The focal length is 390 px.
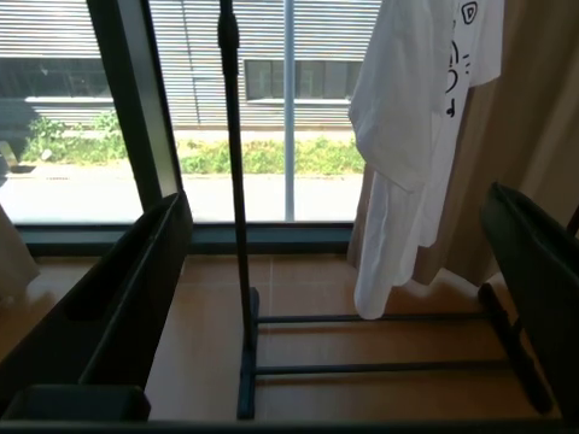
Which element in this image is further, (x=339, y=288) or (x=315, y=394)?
(x=339, y=288)

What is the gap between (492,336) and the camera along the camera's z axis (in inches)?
46.14

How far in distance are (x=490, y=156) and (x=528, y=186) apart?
0.136 metres

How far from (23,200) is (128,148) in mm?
687

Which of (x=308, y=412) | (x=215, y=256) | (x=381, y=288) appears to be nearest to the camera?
(x=381, y=288)

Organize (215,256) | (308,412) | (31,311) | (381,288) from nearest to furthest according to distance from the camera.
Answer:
(381,288) → (308,412) → (31,311) → (215,256)

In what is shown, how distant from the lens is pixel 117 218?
1.501 m

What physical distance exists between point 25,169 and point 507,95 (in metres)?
1.531

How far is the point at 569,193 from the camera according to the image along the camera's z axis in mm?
1004

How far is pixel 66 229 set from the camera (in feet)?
4.850

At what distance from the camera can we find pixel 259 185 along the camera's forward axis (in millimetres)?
1487

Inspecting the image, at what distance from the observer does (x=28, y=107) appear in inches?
50.52

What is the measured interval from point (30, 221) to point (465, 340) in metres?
1.585

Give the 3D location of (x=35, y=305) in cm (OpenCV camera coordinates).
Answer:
(-82.6, 28.9, 129.7)

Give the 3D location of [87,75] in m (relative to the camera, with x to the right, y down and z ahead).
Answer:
(-0.626, -0.441, 1.231)

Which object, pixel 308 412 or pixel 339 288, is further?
pixel 339 288

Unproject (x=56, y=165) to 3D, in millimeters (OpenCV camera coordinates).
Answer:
(-816, -180, 1395)

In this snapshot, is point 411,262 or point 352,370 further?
point 352,370

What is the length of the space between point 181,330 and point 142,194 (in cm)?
43.1

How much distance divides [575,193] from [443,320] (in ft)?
1.728

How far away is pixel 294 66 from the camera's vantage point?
4.005ft

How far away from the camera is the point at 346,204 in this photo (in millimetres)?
1482

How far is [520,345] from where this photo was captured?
1.078 metres
